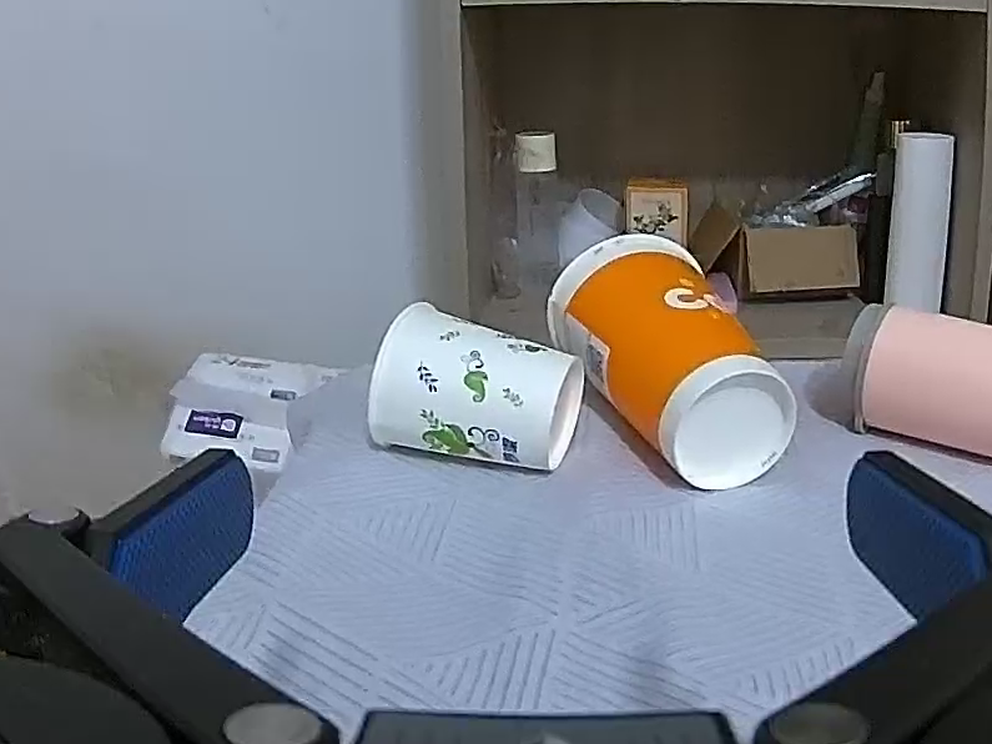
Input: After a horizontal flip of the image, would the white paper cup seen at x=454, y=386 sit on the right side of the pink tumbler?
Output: Yes.
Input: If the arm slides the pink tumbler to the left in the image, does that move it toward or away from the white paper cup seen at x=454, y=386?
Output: Toward.
